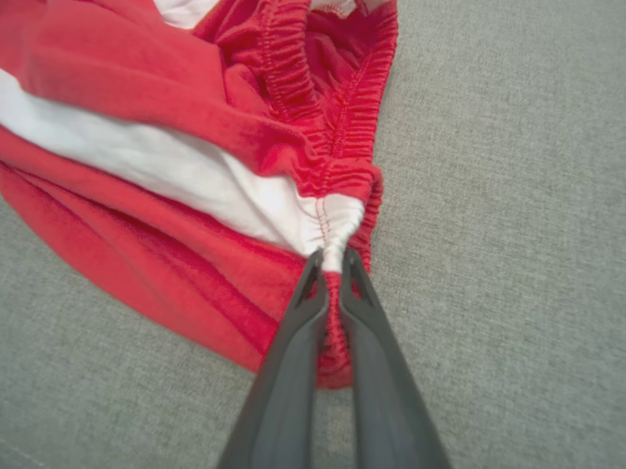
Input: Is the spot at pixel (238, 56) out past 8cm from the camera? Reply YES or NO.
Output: YES
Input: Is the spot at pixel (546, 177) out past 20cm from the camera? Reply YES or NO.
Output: NO
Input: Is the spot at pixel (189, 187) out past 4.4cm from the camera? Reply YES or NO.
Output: YES
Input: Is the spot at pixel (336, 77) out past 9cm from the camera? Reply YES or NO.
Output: YES
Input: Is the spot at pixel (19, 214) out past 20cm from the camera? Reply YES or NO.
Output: NO
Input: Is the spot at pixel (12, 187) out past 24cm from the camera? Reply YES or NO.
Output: NO
